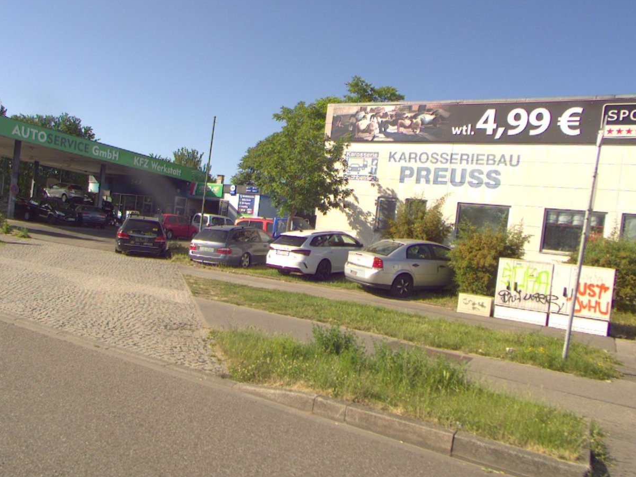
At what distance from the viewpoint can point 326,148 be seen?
2099 cm

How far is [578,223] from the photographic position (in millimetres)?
17133

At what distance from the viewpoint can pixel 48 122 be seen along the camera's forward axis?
202 feet

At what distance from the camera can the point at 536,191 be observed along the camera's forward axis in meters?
17.6

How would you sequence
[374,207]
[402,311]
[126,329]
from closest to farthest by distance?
1. [126,329]
2. [402,311]
3. [374,207]

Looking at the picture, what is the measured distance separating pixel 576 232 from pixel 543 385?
11.2m

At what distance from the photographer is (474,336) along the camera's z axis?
9.97m

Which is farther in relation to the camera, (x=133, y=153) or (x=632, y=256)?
(x=133, y=153)

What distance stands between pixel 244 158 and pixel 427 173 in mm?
31965

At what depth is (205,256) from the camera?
1721cm

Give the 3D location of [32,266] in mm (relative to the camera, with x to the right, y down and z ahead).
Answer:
(-7569, 718, 13308)

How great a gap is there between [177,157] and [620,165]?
68.9 m

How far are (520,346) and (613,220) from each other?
9.07m

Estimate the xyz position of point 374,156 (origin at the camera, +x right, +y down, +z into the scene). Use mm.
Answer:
(2091, -2948, 20090)

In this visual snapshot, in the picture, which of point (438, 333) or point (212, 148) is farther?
point (212, 148)

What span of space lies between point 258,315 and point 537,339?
506 cm

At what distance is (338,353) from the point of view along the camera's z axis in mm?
6936

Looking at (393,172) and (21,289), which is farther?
(393,172)

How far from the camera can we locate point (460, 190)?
61.1 ft

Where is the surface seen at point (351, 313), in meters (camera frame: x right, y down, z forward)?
(0.67, 1.49, 10.93)

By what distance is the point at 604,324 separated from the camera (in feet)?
38.8

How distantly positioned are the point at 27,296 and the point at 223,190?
32.3 meters

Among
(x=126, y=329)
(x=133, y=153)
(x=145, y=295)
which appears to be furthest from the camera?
(x=133, y=153)
